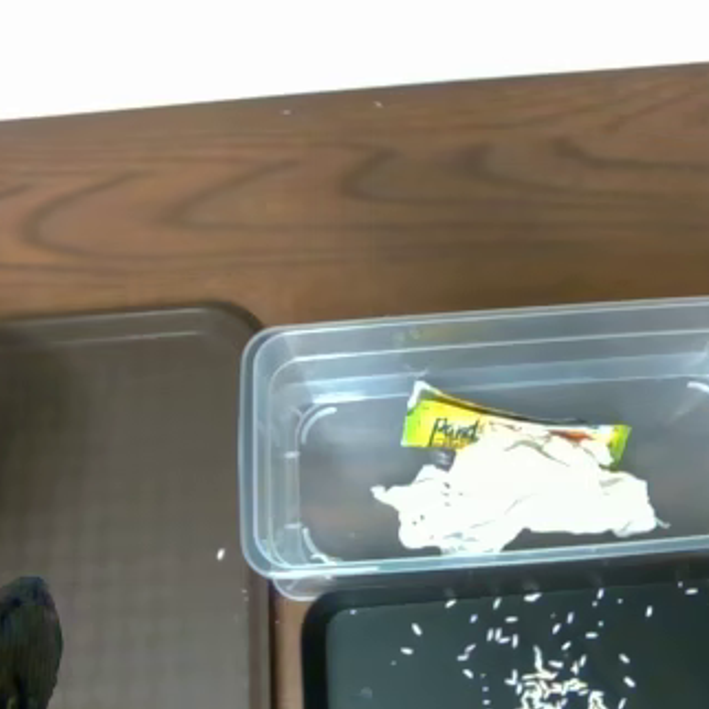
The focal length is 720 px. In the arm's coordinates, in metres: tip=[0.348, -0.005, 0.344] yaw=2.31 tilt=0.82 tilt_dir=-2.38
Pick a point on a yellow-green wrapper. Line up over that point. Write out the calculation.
Yellow-green wrapper: at (507, 426)
Where the gripper would land: (415, 673)
Offset right in the image ≈ 0.056 m
Offset up in the image ≈ 0.142 m
Image right, in the arm's axes = (cos(yaw), sin(yaw)) = (cos(2.31), sin(2.31)) = (-0.674, 0.739)
Image up, in the arm's axes = (-sin(yaw), cos(yaw)) = (-0.739, -0.674)
Move = offset right × image right + offset up × image up = 0.056 × (-0.674, 0.739) + 0.142 × (-0.739, -0.674) = (-0.143, -0.054) m
Goal = tip + move = (0.348, -0.005) + (-0.143, -0.054) = (0.205, -0.059) m
Length of the move = √((-0.143)² + (-0.054)²) = 0.153 m
Already lined up (within 0.02 m)? 0.153 ≥ 0.02, so no
